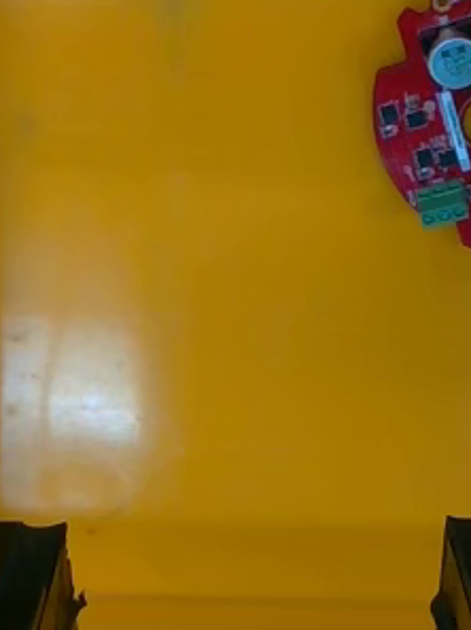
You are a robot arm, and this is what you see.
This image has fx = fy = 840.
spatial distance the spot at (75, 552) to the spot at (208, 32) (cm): 21.8
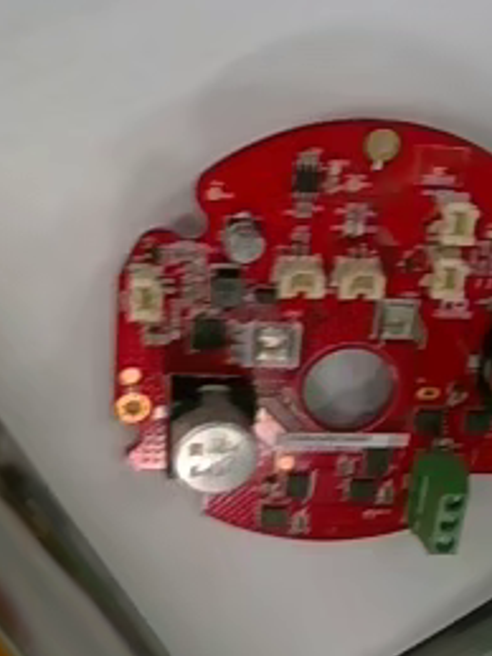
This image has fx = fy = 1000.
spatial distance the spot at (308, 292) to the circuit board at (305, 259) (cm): 0.6
